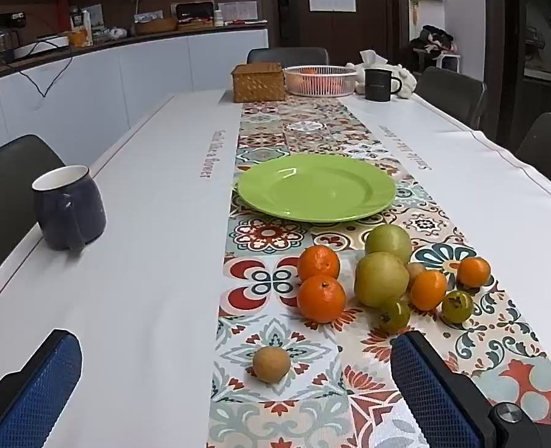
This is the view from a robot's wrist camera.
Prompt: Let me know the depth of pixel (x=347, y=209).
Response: Approximately 47 centimetres

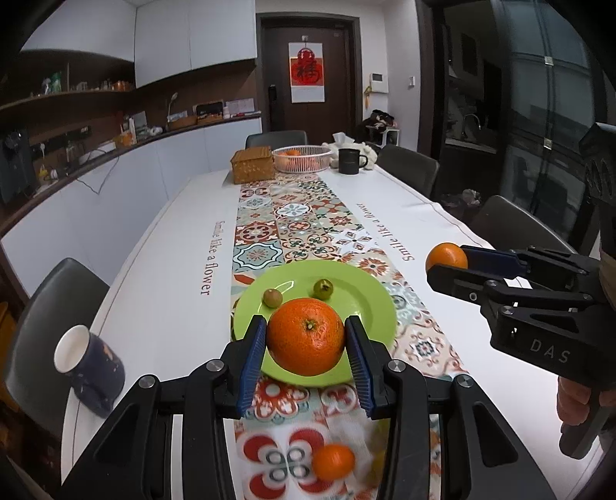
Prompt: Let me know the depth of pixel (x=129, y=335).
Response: Approximately 29 centimetres

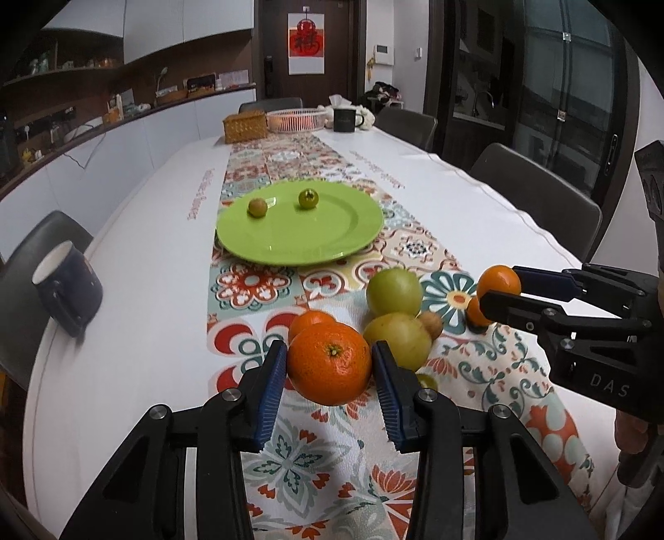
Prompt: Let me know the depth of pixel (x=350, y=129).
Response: Approximately 84 centimetres

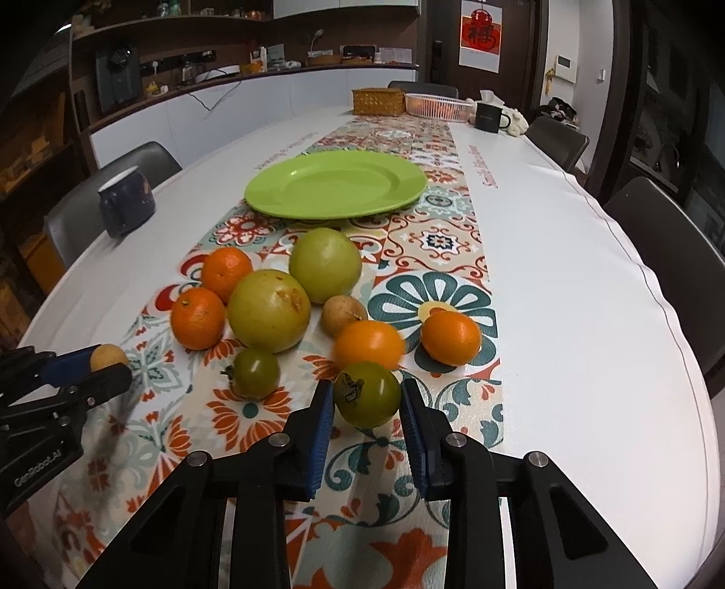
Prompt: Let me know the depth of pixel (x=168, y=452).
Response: Approximately 12 centimetres

